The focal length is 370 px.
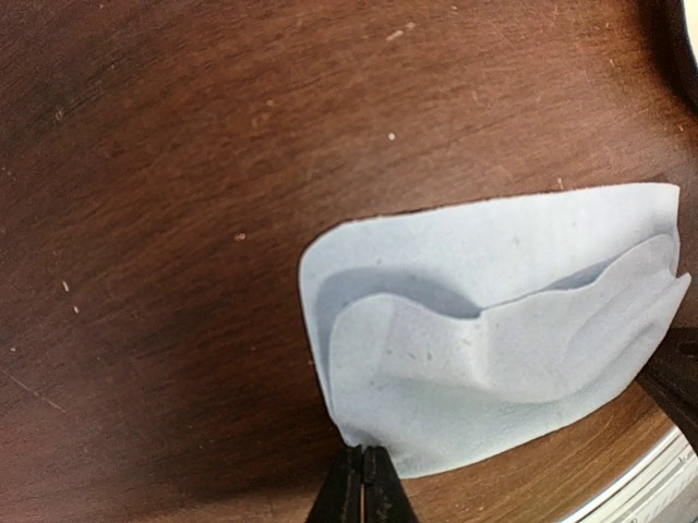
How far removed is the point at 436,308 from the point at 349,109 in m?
0.049

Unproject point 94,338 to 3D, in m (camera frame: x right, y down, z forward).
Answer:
(-0.061, 0.015, 0.070)

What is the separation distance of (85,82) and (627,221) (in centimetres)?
14.7

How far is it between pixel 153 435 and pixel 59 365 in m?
0.030

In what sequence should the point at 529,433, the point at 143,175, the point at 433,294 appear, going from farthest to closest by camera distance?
the point at 529,433 > the point at 433,294 > the point at 143,175

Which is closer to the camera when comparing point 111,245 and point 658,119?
point 111,245

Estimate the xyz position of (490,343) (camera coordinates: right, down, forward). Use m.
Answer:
(0.034, 0.019, 0.091)

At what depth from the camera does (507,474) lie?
11.3 centimetres

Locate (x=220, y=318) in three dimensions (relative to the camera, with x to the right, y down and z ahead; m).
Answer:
(-0.030, 0.010, 0.075)

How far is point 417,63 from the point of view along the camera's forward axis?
0.069 m

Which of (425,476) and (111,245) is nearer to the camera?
(111,245)

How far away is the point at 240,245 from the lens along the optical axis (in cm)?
7.2

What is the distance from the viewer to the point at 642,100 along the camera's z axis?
0.274ft

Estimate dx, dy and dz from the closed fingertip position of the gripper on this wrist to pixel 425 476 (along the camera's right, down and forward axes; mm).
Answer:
(20, 12, 10)

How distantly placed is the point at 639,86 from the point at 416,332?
10.5 cm

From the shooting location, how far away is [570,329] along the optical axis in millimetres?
97

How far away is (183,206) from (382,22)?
56mm

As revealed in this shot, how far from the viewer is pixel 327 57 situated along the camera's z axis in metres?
0.065

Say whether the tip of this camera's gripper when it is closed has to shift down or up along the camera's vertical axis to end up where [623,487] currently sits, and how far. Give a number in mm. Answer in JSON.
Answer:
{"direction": "down", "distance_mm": 72}

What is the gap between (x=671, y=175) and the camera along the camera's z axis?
9.4cm

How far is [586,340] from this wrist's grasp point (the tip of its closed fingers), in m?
0.078

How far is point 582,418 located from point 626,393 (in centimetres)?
2.6

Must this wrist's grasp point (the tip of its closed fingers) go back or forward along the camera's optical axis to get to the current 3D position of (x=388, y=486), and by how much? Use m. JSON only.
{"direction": "back", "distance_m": 0.023}

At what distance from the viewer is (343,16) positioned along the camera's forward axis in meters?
0.063

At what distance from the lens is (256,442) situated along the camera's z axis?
0.086m

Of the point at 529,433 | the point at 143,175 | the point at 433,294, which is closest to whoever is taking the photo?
the point at 143,175

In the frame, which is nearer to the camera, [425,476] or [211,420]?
[211,420]
